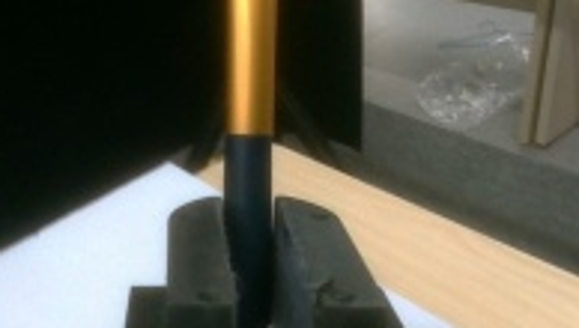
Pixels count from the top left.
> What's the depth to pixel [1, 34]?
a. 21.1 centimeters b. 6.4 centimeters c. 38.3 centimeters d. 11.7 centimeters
c
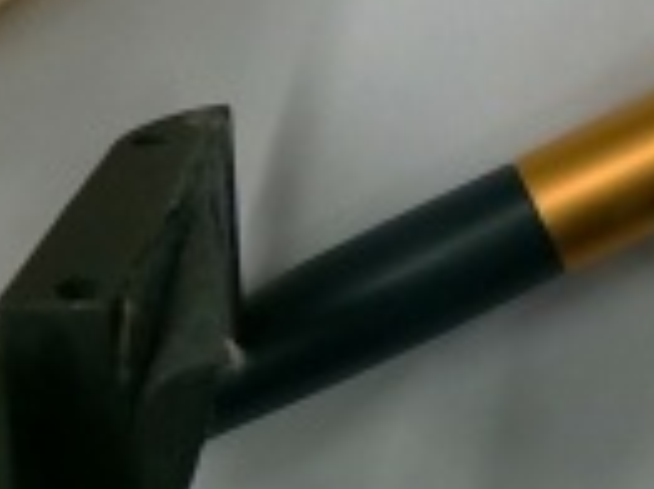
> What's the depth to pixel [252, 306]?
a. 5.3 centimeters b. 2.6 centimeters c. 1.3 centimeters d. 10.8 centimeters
d
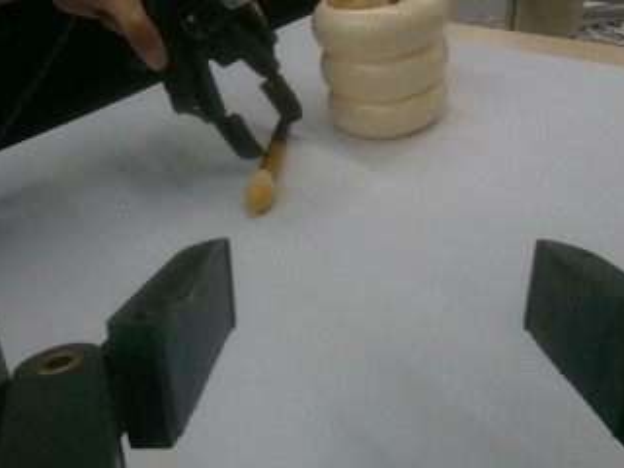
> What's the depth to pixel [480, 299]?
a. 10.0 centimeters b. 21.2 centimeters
b
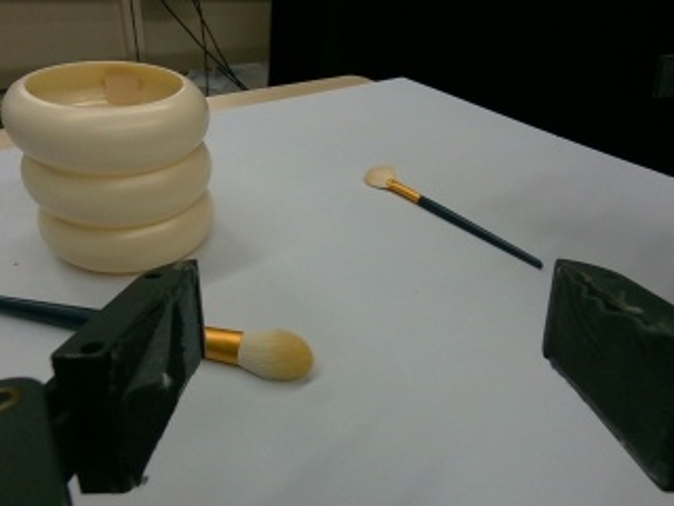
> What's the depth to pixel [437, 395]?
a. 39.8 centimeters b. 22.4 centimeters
b
